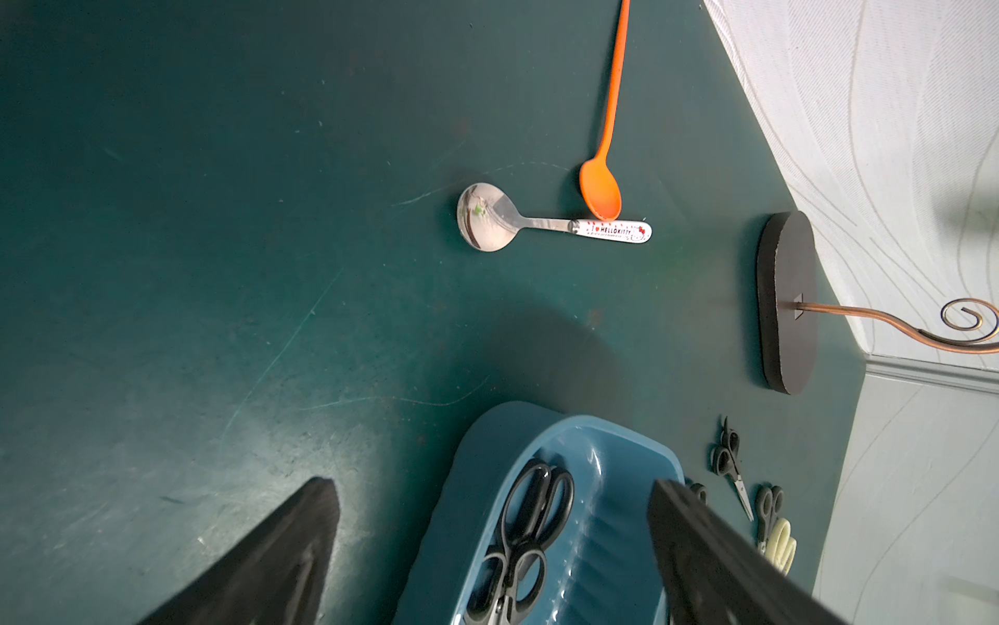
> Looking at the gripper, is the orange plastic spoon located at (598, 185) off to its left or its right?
It's right for the orange plastic spoon located at (598, 185).
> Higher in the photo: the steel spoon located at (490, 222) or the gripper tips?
In the photo, the steel spoon located at (490, 222) appears higher than the gripper tips.
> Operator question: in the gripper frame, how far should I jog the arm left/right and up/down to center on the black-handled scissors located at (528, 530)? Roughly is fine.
The sideways and vertical offset from the gripper's axis to the black-handled scissors located at (528, 530) is 22 mm right and 141 mm down.
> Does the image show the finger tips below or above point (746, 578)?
In the image, the finger tips are above point (746, 578).
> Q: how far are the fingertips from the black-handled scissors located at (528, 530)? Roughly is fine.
I estimate 164 mm.
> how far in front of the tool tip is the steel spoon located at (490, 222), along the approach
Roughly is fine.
Around 134 mm to go.
